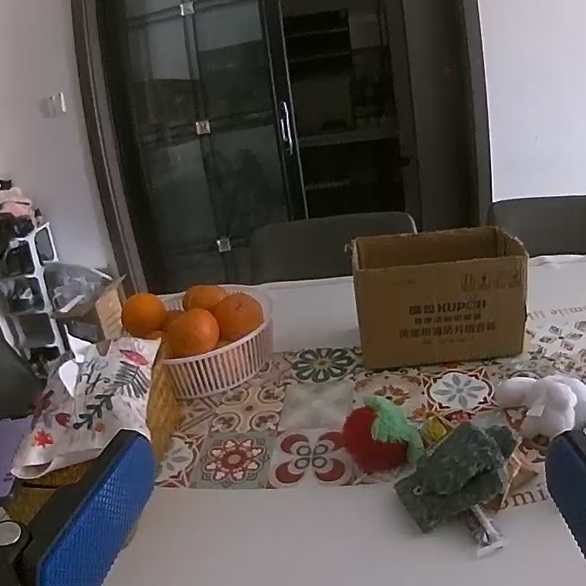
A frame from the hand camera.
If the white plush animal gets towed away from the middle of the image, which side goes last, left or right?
Left.
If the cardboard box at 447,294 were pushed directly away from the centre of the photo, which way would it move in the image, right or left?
Right.
